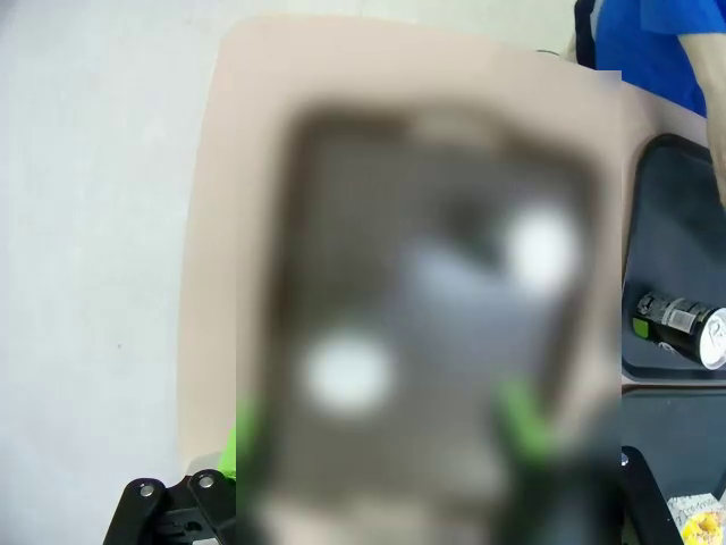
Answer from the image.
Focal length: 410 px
If I'm looking through this camera, how far away is the spot at (625, 393), in inches? 14.8
Camera-to-spot at (685, 444) range, in inches? 15.1
The spot at (211, 120) is how far from the camera, in inches? 13.6
Tell me the distance between the spot at (246, 291) and the spot at (352, 124). (Unit: inches) 7.0
Is the spot at (352, 124) less than 6.3 in away from where the picture was taken? (Y/N) N
what is distance of the spot at (132, 97) to the camera
(Unit: inches) 13.7
How far from the spot at (211, 120) is the spot at (132, 97), in inches? 4.1
depth from camera for the spot at (246, 291)
(Unit: inches) 14.4
